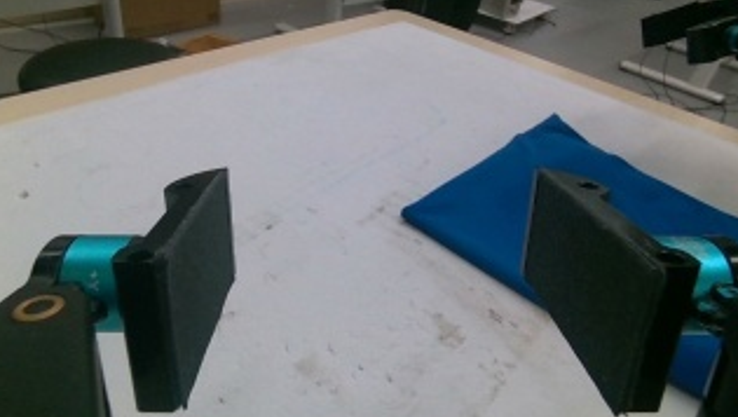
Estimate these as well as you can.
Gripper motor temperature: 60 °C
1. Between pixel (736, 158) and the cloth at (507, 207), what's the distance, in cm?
28
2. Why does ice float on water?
Ice floats because it is less dense than liquid water.
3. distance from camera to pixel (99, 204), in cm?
30
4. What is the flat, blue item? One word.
Cloth
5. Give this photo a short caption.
A robot gripper is open above a white table with a folded blue cloth on it.
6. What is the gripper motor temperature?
The gripper motor temperature is 60 °C.
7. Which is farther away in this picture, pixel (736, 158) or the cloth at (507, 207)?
pixel (736, 158)
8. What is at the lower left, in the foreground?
A black gripper finger
